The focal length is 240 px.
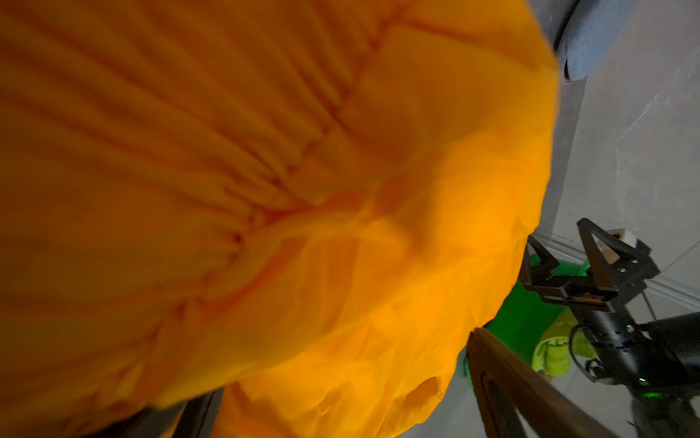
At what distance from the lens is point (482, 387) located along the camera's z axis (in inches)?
3.36

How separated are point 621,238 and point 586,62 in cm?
27.2

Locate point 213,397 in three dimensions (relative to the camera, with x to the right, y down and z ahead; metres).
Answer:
(-0.047, 0.061, 0.085)

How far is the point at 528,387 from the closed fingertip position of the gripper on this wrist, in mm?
57

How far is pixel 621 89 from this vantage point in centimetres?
37.1

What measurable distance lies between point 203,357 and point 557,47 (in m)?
0.348

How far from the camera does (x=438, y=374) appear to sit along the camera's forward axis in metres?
0.247

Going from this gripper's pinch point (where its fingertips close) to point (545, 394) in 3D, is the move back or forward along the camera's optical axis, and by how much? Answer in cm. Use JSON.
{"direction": "back", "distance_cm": 3.0}

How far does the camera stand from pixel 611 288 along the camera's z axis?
0.283m

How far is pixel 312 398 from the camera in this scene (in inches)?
5.10

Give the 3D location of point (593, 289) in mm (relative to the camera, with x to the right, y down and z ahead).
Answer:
(317, 99, 319)

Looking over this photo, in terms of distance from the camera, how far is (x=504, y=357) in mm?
78

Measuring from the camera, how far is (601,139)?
0.448 meters

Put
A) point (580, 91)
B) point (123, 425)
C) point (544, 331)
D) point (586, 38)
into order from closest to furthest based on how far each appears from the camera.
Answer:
point (123, 425) → point (586, 38) → point (580, 91) → point (544, 331)

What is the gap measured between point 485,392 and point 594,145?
59.1cm

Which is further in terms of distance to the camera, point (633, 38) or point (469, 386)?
point (469, 386)

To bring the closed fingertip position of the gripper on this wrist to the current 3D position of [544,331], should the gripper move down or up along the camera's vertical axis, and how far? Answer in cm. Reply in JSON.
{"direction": "down", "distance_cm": 16.1}

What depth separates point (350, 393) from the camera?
5.76 inches

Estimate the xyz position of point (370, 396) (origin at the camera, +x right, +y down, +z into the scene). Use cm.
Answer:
(1.3, 11.4, 15.8)

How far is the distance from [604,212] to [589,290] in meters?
0.395

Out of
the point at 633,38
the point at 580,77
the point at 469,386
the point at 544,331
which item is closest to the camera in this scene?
the point at 580,77

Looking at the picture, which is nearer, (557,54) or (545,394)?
(545,394)

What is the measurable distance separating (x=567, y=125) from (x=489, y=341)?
1.488ft

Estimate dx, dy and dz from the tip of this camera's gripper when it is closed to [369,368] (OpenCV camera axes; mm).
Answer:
(12, 39, 54)

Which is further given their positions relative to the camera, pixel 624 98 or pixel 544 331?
pixel 544 331

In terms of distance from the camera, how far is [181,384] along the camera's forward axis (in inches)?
2.78
